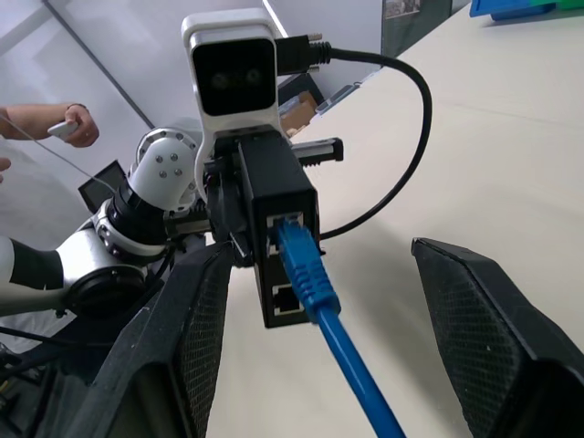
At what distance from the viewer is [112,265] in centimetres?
30.6

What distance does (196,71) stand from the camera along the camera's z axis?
152 mm

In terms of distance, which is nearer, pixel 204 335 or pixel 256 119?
pixel 204 335

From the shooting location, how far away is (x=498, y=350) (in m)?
0.06

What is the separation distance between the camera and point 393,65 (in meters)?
0.19

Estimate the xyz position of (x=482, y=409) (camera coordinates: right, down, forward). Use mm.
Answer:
(37, 36, 67)

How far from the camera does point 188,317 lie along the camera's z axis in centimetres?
6.5

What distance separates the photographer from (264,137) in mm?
174

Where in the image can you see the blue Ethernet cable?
(340, 351)

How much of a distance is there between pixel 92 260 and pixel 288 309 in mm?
233

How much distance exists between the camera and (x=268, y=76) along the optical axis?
0.537 ft

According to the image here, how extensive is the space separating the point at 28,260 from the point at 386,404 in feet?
1.02

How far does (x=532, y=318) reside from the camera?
6.3 centimetres

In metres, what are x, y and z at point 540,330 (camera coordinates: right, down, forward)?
(0.043, 0.019, 0.060)

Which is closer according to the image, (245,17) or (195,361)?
(195,361)

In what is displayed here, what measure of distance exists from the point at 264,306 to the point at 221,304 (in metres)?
0.05

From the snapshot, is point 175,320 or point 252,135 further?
point 252,135

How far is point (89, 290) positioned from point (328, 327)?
0.28m
